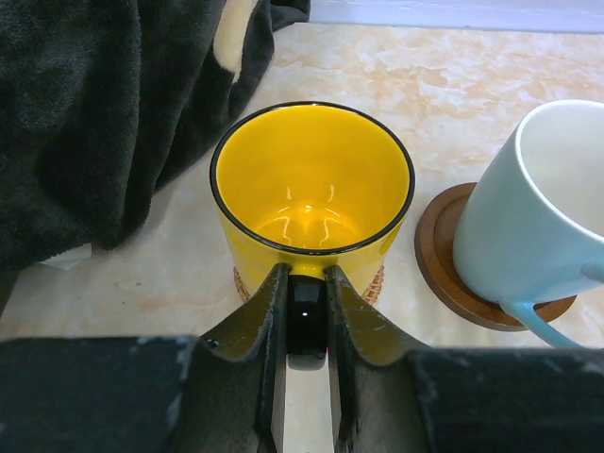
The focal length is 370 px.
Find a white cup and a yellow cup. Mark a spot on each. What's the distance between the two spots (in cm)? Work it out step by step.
White cup: pixel (529, 241), depth ≈ 16.2 cm
Yellow cup: pixel (313, 179), depth ≈ 20.8 cm
Offset across the image ≈ 10.1 cm
Depth offset = 20.8 - 16.2 = 4.6 cm
Distance = √(offset across the image² + depth offset²) = √(10.1² + 4.6²) = 11.1 cm
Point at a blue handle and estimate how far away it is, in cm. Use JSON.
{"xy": [523, 310], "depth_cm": 19.9}
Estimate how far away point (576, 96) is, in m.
0.346
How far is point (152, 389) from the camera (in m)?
0.032
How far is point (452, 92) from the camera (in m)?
0.342
